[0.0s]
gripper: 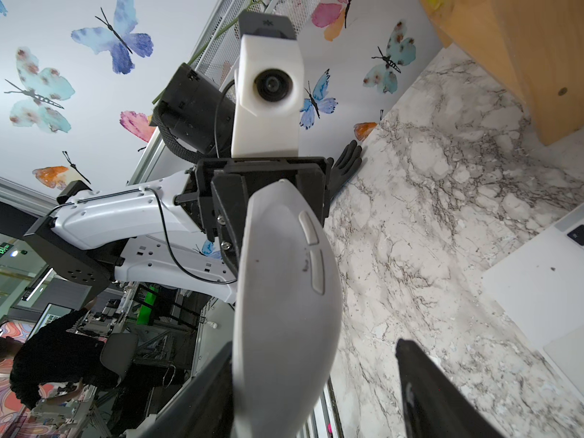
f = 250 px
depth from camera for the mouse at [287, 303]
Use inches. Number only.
3.2

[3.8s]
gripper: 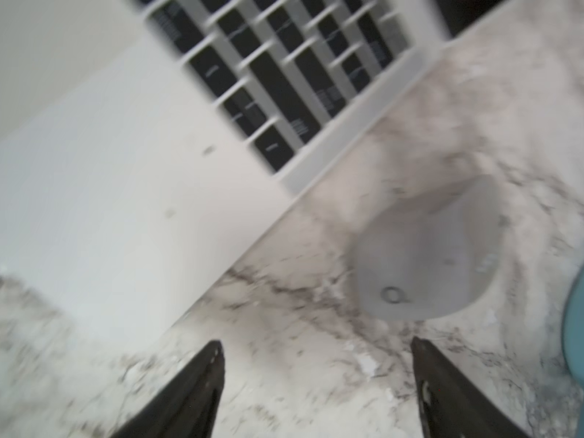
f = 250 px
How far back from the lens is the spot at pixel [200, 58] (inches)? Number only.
4.1

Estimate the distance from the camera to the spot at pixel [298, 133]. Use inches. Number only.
4.6

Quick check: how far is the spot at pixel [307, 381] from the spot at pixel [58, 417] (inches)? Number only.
4.3

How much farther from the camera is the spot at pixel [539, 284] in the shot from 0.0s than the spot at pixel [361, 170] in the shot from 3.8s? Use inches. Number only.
4.0

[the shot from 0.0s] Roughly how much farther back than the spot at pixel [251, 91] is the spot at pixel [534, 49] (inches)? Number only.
3.2

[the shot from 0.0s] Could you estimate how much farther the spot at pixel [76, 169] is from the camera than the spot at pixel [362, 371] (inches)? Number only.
9.8

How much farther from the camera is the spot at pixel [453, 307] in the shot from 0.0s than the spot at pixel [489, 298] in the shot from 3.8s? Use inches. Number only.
5.0

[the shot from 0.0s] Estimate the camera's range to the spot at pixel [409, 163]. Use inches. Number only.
18.0

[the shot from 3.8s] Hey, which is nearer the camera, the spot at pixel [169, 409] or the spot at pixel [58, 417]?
spot at pixel [169, 409]

